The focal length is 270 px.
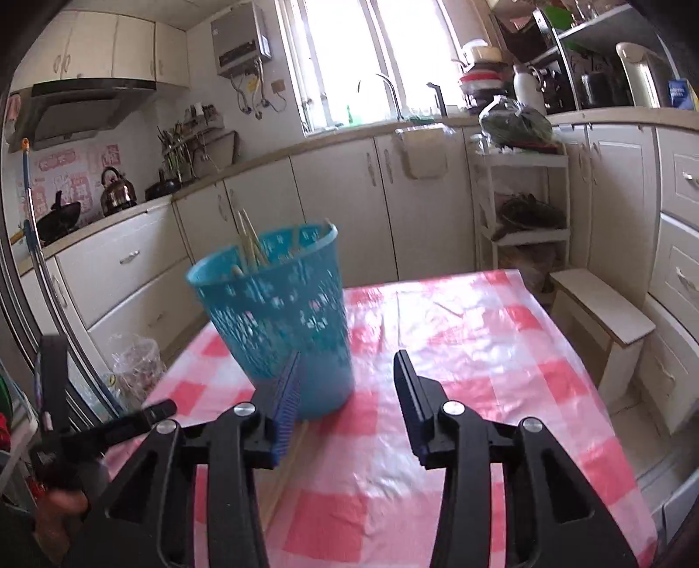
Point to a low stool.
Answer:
(599, 306)

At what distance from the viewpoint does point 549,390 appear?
0.19 meters

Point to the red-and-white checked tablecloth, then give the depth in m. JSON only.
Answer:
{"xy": [472, 350], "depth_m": 0.272}

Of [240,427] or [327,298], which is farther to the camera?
[327,298]

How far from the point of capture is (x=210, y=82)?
131.9 cm

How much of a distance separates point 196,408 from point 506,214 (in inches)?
44.55

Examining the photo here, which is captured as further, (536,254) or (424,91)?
(424,91)

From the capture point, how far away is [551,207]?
0.85m

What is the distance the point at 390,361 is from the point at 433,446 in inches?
9.08

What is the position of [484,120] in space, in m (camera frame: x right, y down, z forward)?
(0.494, -0.631, 0.738)

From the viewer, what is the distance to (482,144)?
0.76 m

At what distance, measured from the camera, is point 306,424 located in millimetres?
234

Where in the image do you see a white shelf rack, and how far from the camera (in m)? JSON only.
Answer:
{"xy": [520, 206], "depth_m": 0.904}

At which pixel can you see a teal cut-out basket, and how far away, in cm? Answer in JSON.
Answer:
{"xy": [280, 315], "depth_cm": 17.6}

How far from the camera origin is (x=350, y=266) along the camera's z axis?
52.31 inches

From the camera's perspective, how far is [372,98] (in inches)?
55.68

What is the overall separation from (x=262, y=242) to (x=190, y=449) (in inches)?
10.21

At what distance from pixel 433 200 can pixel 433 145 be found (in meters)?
0.28

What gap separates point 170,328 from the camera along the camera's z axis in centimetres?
119.1

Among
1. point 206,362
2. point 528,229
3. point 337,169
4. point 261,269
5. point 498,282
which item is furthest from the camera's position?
point 337,169

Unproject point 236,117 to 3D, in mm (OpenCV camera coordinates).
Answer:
(-794, -1239, 1472)
